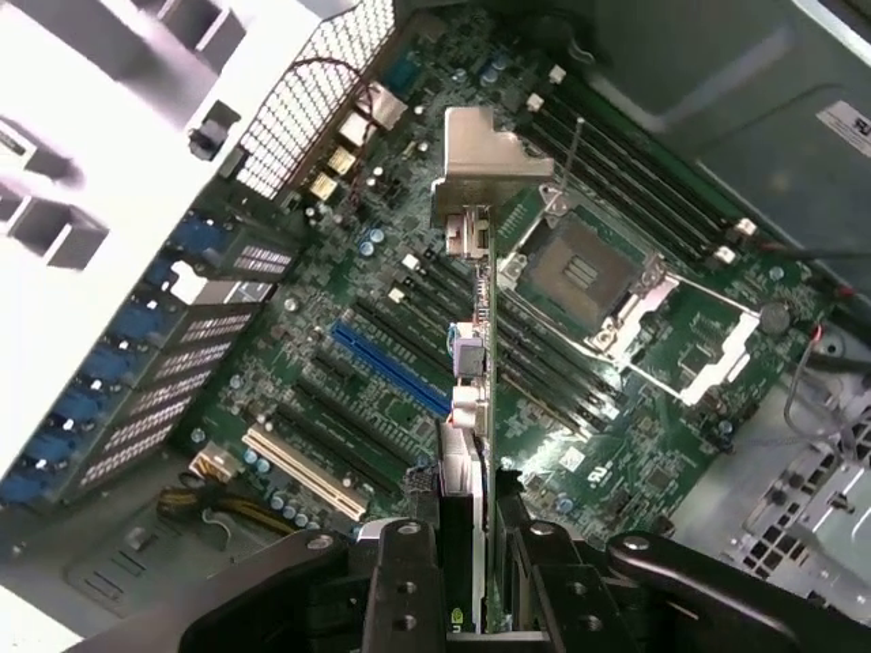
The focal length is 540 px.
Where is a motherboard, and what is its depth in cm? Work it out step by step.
Location: (636, 268)
Edges: (287, 197), (694, 484)
Span in the image = √((694 − 287)² + (484 − 197)²) = 498 px
True span ≈ 30.1 cm
Depth = focal length × true span ÷ span in the image = 540 × 30.1 ÷ 498 = 32.6 cm
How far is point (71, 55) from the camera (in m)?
0.324
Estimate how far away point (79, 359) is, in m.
0.175
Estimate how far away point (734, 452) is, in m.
0.317
